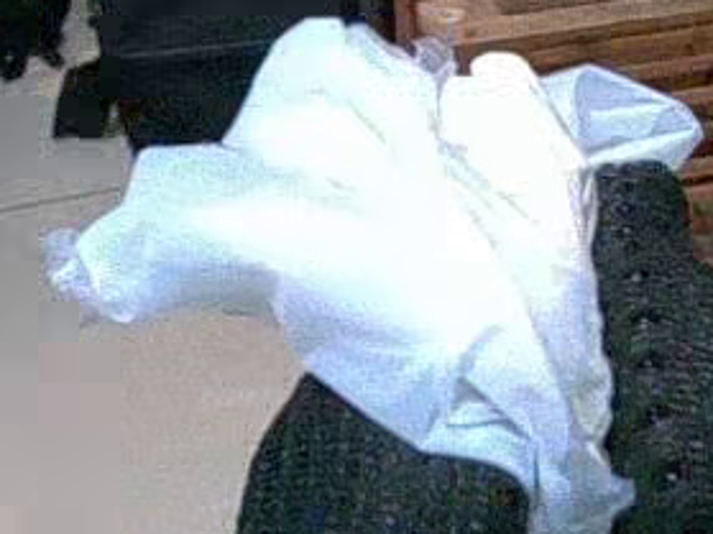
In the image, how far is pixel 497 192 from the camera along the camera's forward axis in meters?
0.075

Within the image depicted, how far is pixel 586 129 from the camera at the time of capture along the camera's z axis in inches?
3.27

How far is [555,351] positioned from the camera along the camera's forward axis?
0.068 meters

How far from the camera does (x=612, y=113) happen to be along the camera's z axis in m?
0.081

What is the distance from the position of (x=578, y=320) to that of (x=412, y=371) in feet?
0.041

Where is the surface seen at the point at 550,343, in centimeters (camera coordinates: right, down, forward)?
(1.3, 0.5, 6.8)

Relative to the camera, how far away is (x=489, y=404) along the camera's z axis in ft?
0.215

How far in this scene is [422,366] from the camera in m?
0.065

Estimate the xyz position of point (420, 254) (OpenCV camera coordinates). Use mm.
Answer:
(4, -1, 68)

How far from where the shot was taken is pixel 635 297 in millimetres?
70

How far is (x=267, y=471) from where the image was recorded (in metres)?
0.071

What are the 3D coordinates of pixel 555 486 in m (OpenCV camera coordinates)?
(0.012, 0.013, 0.064)

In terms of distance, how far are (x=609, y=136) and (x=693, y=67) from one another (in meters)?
0.863

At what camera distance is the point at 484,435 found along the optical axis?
6.5 centimetres

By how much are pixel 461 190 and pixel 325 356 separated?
15 millimetres
